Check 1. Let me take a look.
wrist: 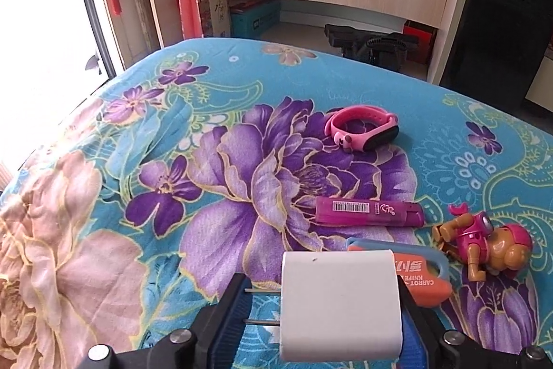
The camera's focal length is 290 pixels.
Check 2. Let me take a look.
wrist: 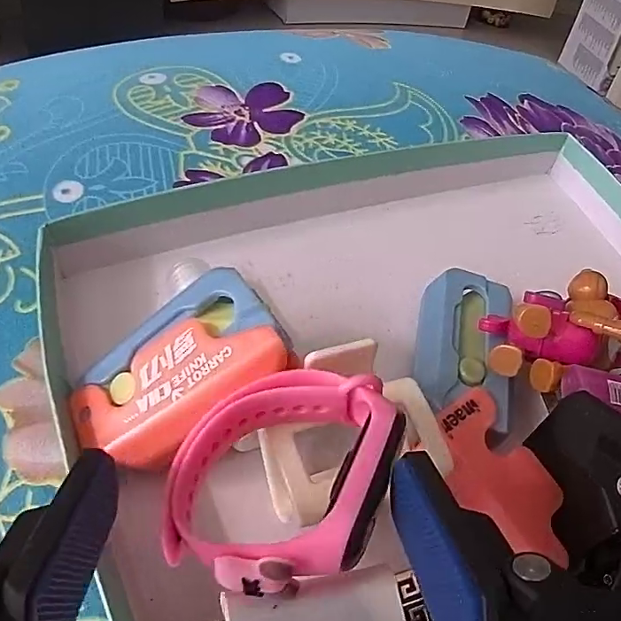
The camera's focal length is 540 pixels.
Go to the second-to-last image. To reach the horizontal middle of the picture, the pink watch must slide left.
